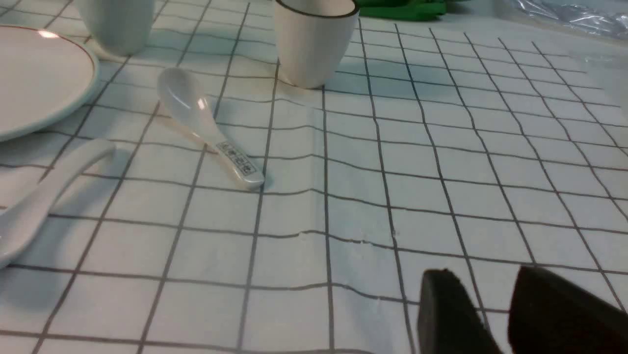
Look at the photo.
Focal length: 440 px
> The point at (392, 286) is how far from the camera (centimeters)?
27.3
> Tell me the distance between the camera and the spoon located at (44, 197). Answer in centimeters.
27.8
